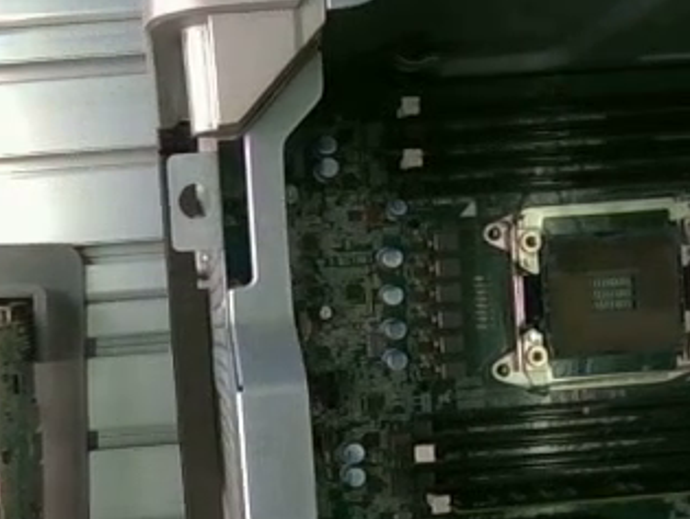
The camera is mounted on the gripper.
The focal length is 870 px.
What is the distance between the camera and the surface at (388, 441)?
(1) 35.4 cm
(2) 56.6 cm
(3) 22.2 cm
1
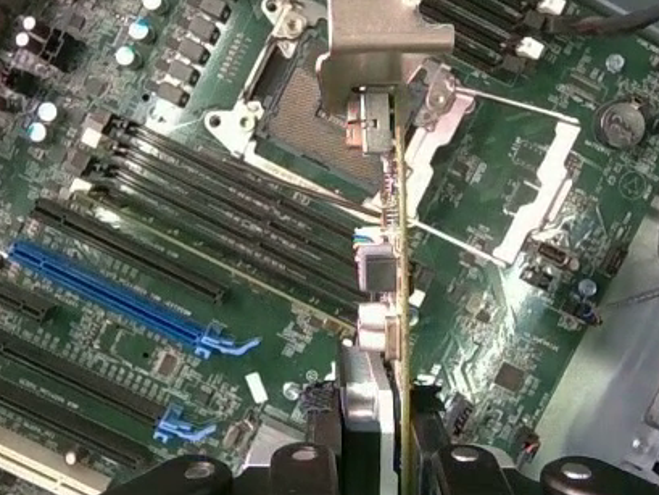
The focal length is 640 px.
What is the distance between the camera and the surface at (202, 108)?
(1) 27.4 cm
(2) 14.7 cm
1
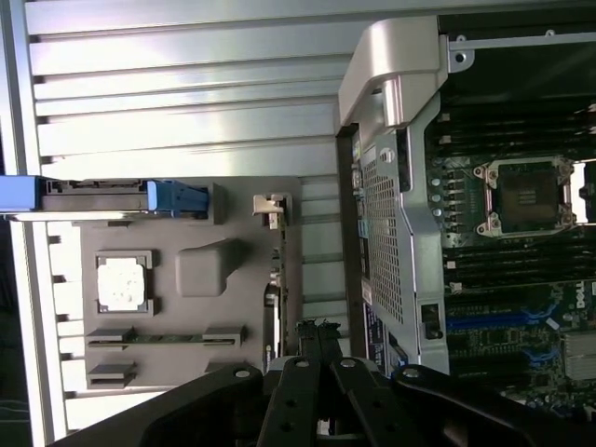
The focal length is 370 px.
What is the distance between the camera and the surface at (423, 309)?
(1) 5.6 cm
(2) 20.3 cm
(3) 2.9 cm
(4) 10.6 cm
2
